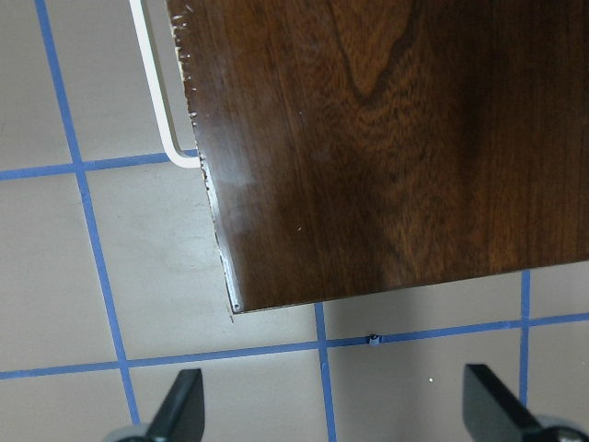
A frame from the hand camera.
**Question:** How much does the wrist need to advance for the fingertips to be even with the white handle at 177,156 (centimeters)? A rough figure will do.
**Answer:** Estimated 15 centimeters.

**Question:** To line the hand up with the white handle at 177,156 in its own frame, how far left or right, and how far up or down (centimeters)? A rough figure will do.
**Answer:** Move 10 centimeters left and 9 centimeters up.

